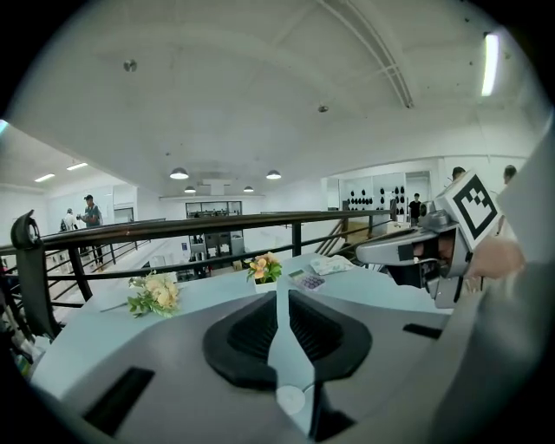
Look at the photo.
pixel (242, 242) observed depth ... 709 centimetres
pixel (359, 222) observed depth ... 382 centimetres
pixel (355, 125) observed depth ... 248 centimetres
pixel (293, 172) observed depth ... 488 centimetres
